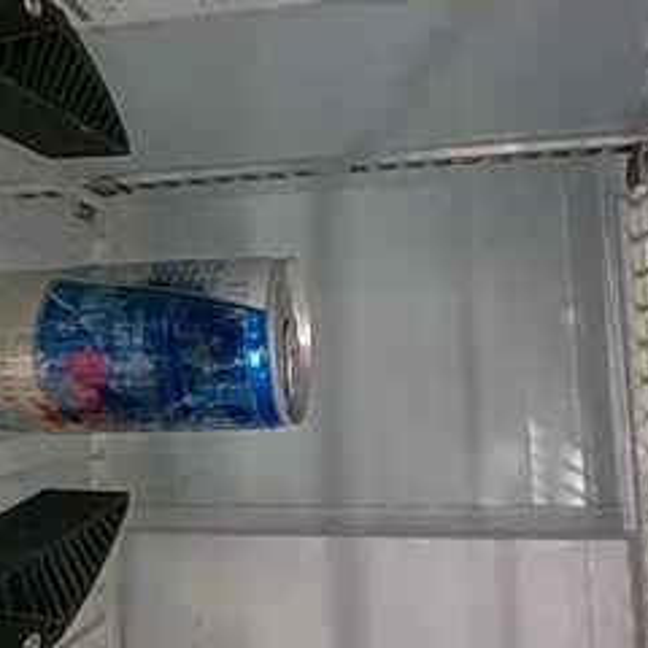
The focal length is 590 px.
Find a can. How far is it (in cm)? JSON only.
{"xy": [136, 346], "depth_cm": 15.8}
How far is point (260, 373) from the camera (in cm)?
15.7
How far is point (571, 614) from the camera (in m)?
0.280
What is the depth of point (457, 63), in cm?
20.2
